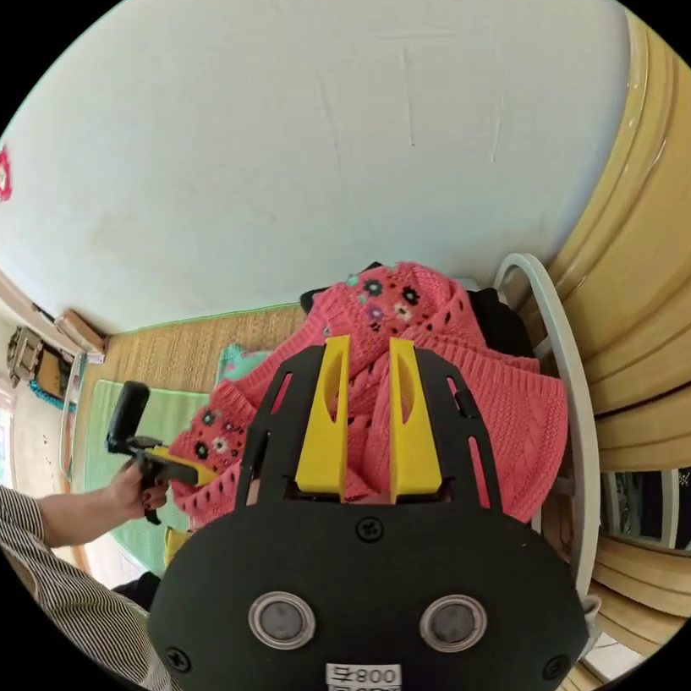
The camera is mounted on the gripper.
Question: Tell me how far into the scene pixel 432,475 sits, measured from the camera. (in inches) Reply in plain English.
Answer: Along the camera's viewing axis, pixel 432,475 is 2.4 in out.

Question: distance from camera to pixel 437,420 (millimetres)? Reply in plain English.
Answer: Pixel 437,420 lies at roughly 74 mm from the camera.

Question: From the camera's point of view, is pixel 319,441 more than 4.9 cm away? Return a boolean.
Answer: true

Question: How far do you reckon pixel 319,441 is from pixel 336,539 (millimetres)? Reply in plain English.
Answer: The 3D distance between pixel 319,441 and pixel 336,539 comes to 32 mm.

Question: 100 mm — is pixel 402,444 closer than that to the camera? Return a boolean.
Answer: true

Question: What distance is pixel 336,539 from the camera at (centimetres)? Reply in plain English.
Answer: Measured from the camera, pixel 336,539 is 4.3 cm away.

